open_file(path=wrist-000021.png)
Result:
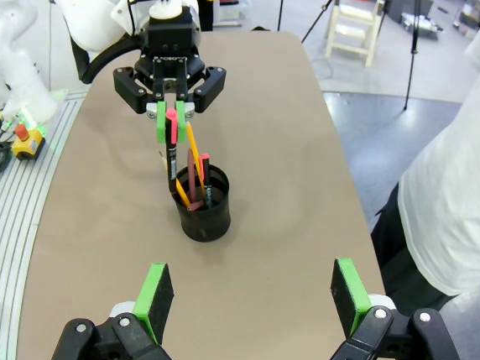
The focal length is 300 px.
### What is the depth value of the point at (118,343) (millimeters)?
89 millimetres

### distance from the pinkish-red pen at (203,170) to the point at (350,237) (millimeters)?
268 millimetres

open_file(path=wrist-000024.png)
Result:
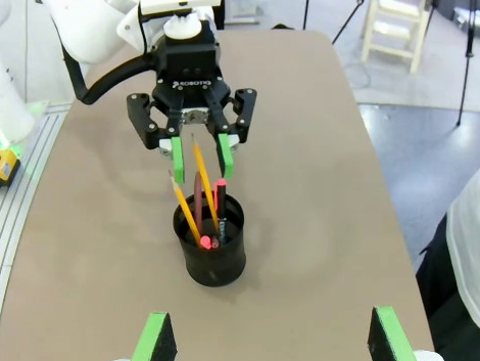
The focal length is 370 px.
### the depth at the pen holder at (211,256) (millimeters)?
414 millimetres

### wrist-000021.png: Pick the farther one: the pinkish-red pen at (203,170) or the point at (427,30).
the point at (427,30)

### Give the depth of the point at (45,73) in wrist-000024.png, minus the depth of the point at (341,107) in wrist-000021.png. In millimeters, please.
-1006 millimetres

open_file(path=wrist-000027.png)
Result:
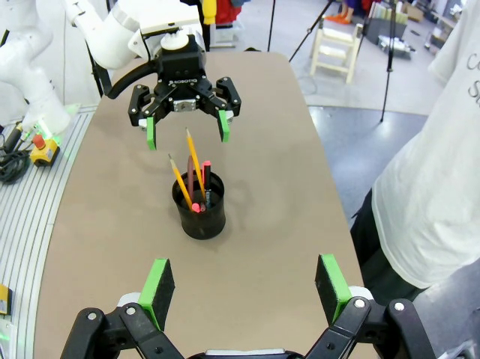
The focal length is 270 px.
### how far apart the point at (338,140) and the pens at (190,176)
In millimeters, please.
1828 millimetres

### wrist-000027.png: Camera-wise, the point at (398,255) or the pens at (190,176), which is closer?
the pens at (190,176)

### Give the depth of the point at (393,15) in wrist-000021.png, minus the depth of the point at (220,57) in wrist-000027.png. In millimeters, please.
2408 millimetres

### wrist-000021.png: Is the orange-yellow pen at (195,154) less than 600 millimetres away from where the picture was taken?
yes

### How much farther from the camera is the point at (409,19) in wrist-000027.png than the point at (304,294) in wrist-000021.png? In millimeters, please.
4456 millimetres

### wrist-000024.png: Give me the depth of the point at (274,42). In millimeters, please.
891 millimetres

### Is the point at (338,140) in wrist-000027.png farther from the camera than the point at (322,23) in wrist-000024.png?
no

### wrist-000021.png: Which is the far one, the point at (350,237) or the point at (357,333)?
the point at (350,237)

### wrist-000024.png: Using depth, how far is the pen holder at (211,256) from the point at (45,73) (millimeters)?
1082 millimetres

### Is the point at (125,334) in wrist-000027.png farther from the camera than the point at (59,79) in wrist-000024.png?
no

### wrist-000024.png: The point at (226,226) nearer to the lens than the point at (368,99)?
yes

